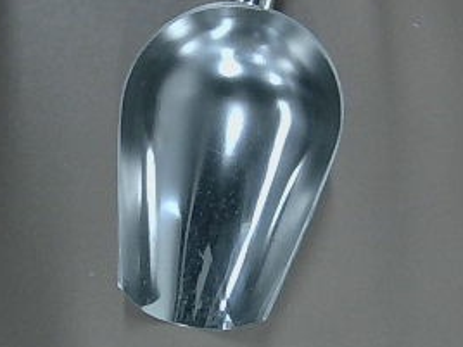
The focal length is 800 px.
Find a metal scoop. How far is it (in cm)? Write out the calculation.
Position in the image: (232, 189)
Edges: (134, 64), (336, 70)
Size in the image = √((336 - 134)² + (70 - 64)²) = 202 px
True size ≈ 8.7 cm
Distance from the camera = focal length × true size / size in the image = 800 × 8.7 / 202 = 34.5 cm
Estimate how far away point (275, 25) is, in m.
0.34
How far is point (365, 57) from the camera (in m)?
0.39
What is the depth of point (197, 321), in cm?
35.9
